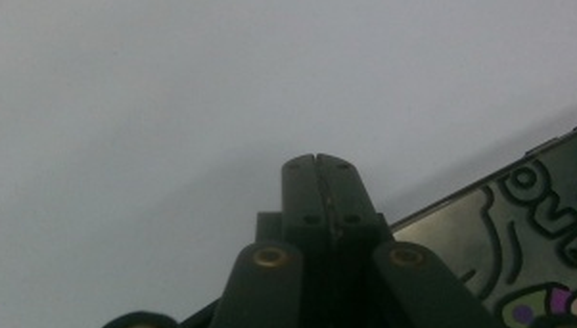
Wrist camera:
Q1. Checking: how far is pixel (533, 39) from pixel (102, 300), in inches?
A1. 6.2 in

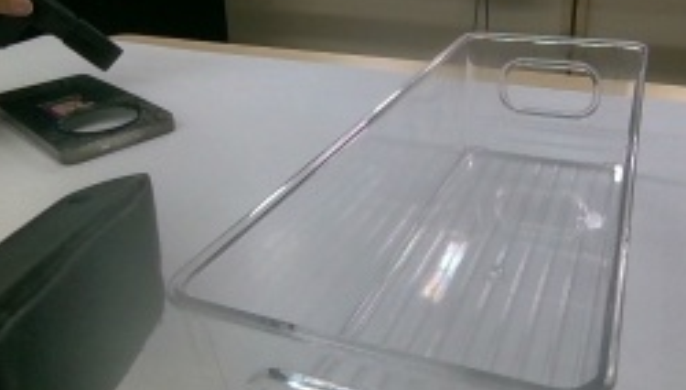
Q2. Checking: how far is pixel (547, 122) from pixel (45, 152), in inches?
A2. 13.1 in

